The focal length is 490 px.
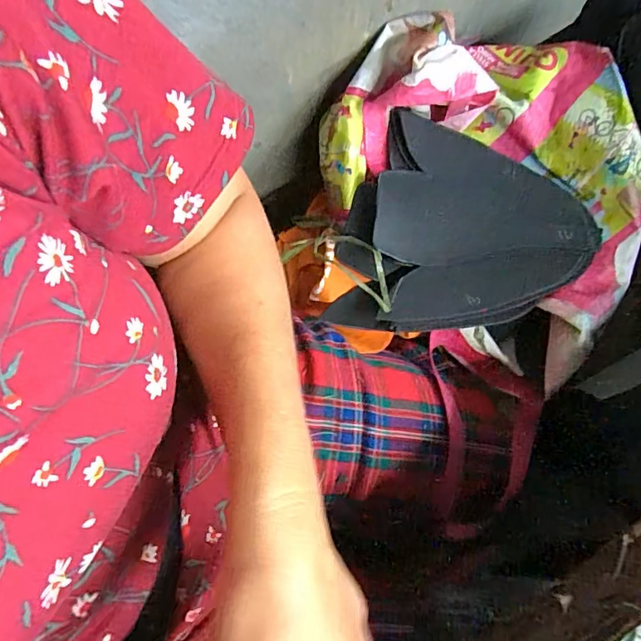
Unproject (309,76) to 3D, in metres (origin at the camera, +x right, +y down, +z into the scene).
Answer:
(-0.011, -0.249, 0.501)

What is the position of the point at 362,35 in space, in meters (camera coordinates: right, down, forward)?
(0.042, -0.284, 0.487)

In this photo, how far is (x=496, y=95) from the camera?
0.50m

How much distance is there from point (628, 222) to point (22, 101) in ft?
1.77

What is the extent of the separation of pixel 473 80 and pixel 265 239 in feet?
1.02

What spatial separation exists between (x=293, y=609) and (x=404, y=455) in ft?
0.87

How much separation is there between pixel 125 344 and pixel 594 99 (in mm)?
508

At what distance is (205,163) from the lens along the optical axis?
24.6 centimetres

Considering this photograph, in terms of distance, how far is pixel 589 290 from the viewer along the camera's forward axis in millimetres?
499

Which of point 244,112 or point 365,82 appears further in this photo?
point 365,82

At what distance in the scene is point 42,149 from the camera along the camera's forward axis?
0.17 m

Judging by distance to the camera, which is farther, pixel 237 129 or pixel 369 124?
pixel 369 124

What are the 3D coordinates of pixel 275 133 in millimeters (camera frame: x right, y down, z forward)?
(-50, -209, 546)

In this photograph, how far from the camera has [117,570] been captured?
26.0cm

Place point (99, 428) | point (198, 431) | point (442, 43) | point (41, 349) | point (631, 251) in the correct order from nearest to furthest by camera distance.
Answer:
1. point (41, 349)
2. point (99, 428)
3. point (198, 431)
4. point (442, 43)
5. point (631, 251)

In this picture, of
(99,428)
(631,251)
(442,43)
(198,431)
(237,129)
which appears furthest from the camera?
(631,251)

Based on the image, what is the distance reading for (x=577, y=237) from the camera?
0.50m

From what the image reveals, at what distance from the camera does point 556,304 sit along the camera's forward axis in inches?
19.40

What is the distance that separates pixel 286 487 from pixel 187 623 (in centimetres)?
16.8

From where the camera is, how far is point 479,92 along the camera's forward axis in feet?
1.62

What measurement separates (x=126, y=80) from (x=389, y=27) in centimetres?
38.2

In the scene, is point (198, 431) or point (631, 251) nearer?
point (198, 431)

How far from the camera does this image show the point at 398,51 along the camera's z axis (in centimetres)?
49.7
